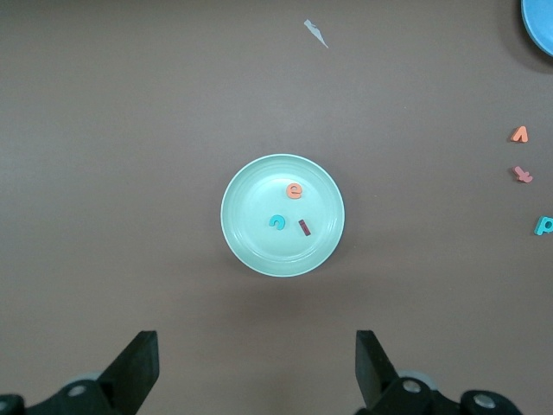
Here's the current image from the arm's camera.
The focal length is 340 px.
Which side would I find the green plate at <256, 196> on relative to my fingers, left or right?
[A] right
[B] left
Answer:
[B]
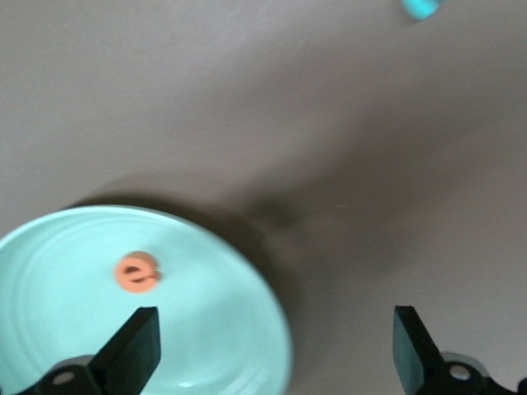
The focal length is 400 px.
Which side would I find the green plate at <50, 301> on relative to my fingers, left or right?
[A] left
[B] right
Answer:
[A]
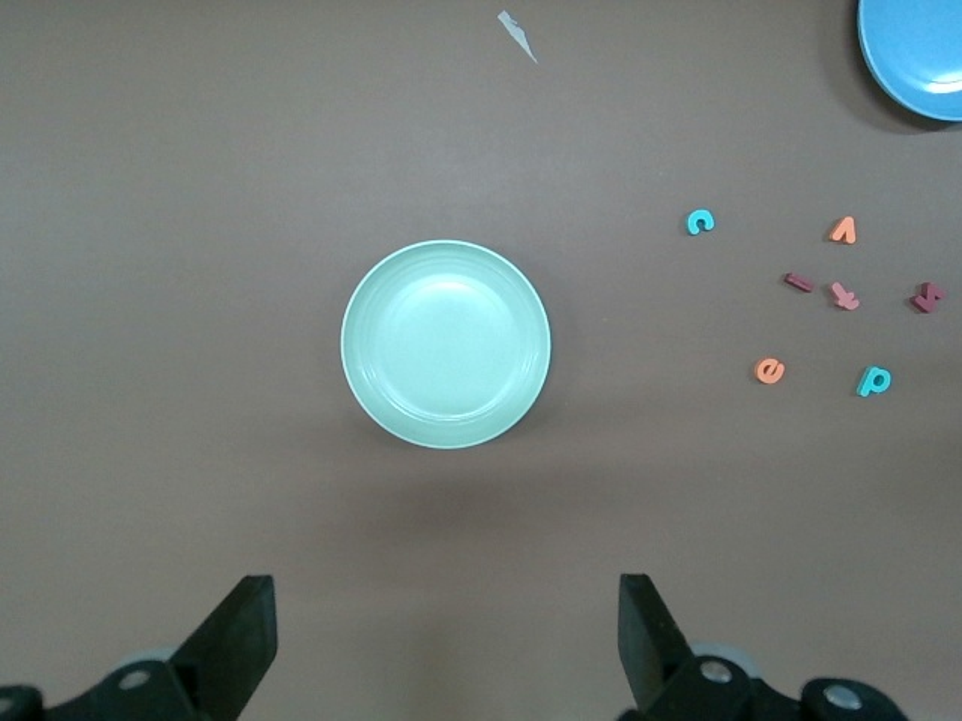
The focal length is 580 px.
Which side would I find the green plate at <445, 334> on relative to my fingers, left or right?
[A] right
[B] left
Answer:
[B]
